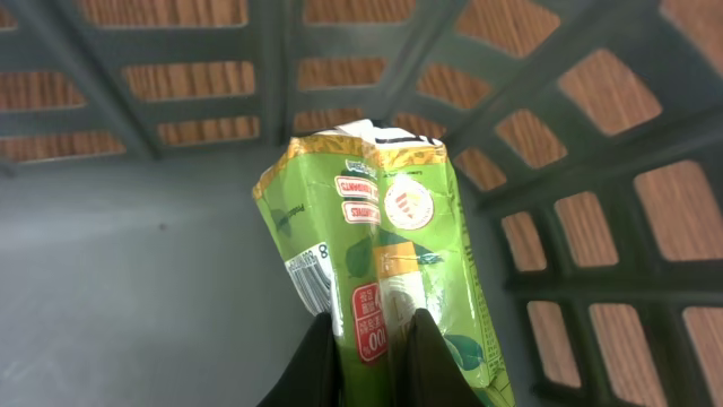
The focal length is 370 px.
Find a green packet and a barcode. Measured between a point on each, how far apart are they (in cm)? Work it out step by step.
Green packet: pixel (357, 193), depth ≈ 8.1 cm
Barcode: pixel (312, 283), depth ≈ 8.2 cm
Difference across the image ≈ 2.2 cm
Depth difference = 8.2 − 8.1 = 0.1 cm
Total distance = √(difference across the image² + depth difference²) = √(2.2² + 0.1²) = 2.2 cm
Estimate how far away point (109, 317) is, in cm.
11.3
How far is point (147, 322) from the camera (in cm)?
11.6
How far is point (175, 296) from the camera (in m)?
0.119
